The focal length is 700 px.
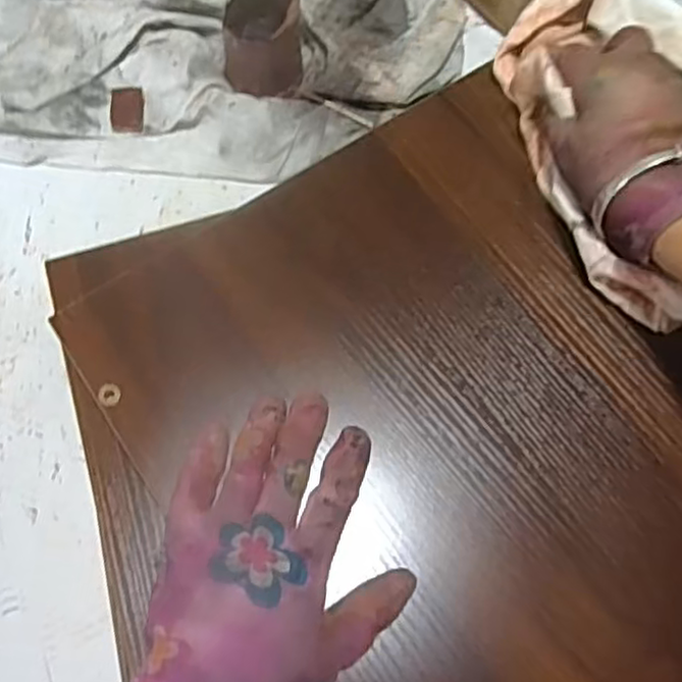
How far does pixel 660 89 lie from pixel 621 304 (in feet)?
0.375

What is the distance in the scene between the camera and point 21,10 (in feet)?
1.842

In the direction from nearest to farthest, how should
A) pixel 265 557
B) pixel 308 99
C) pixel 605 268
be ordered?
pixel 265 557
pixel 605 268
pixel 308 99

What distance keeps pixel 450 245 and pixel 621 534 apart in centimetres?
18.2

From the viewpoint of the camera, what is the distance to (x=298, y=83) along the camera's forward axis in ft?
1.835

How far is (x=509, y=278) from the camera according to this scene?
41.7cm

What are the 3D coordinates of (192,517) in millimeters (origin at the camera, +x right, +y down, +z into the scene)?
(-73, 86, 335)

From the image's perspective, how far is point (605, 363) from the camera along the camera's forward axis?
1.334ft

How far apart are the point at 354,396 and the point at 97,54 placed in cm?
37.8

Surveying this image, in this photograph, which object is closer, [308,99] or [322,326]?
[322,326]

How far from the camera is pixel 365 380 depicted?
39.3 cm

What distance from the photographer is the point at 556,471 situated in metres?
0.380

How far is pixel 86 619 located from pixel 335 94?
0.419 m

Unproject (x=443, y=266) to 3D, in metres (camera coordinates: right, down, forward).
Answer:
(0.059, -0.043, 0.419)

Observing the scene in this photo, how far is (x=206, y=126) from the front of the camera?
555 mm

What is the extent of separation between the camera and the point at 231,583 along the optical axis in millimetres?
315

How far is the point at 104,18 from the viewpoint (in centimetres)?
56.6

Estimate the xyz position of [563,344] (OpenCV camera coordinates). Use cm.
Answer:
(12.3, 0.2, 40.8)

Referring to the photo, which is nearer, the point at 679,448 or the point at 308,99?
the point at 679,448

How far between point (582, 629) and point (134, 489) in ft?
0.780

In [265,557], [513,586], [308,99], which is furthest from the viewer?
[308,99]

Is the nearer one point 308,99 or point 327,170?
point 327,170

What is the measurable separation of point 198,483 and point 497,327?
188 millimetres
